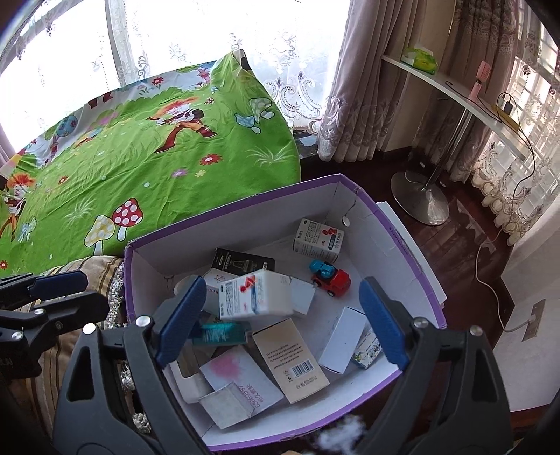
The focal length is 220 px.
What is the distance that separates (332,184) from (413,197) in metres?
1.05

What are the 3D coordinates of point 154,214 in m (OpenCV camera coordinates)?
(-0.168, -0.004, 0.244)

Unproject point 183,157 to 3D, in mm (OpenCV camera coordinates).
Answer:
(-163, -98, 314)

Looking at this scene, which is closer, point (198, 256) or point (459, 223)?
point (198, 256)

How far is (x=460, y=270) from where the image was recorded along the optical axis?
85.6 cm

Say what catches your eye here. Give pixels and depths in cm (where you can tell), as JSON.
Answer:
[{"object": "white shelf", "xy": [455, 87]}, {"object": "purple-rimmed cardboard box", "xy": [244, 201], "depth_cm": 24.9}, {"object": "teal carton", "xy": [220, 332], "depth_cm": 21.2}]

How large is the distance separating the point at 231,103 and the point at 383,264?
0.40 meters

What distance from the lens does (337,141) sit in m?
0.99

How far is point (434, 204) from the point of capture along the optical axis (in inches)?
41.34

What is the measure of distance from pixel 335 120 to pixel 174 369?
1026mm

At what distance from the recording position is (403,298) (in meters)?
0.23

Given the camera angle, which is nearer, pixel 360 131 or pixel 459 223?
pixel 360 131

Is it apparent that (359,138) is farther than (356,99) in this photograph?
Yes

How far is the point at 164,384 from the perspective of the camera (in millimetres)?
42

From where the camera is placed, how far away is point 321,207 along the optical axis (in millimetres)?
326

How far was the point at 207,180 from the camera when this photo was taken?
0.28 m

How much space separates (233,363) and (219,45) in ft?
2.86

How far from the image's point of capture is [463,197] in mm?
1122
